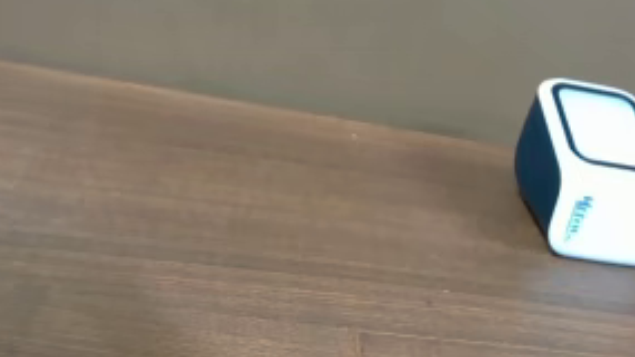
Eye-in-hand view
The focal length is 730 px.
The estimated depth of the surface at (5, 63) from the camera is 59.7 centimeters.
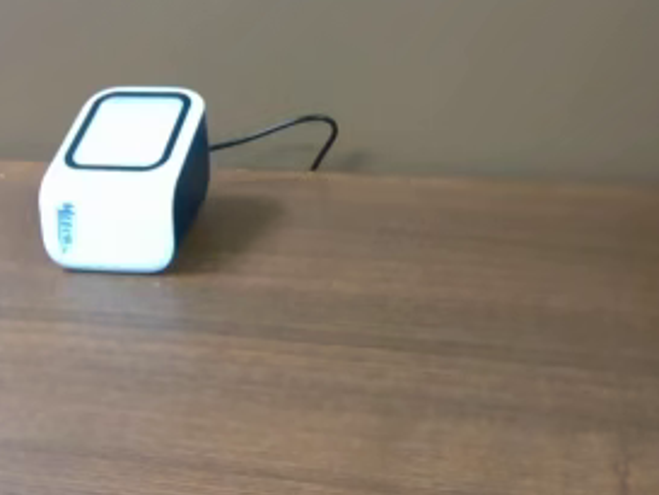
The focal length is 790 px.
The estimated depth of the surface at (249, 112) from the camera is 65.3 centimeters.
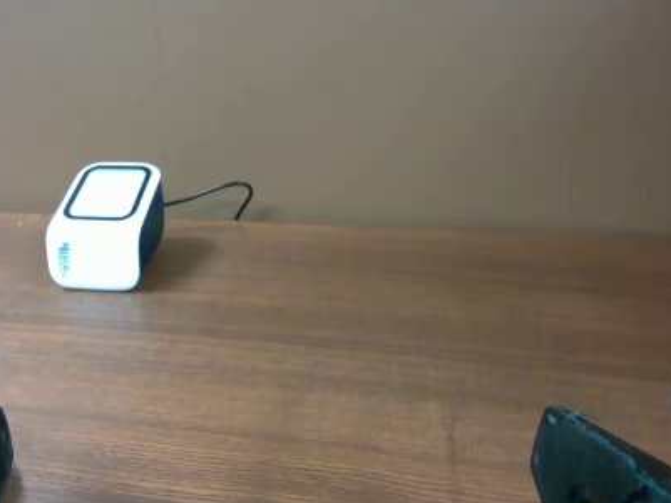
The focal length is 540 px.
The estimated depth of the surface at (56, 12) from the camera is 55.6 centimeters.
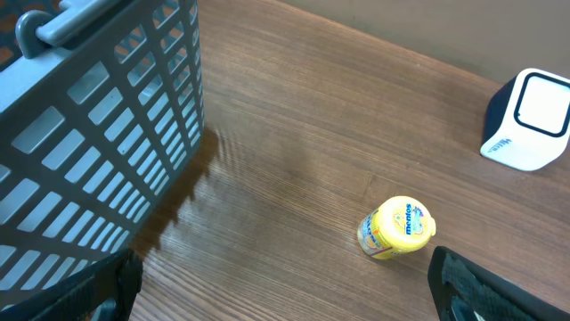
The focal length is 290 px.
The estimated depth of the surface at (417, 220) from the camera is 29.3 centimeters.
